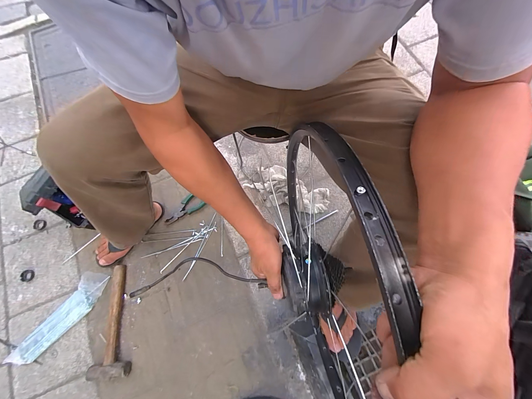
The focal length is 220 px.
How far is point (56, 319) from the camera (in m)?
0.677
